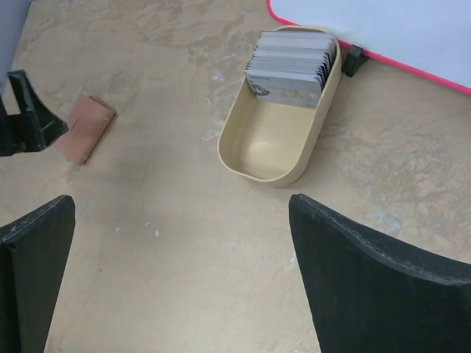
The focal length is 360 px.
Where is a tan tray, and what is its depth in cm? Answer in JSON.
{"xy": [270, 131], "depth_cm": 45.0}
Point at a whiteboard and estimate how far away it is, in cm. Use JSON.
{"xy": [432, 12], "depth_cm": 33.3}
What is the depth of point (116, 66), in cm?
63.0
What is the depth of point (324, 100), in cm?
39.3
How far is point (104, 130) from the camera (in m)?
0.597
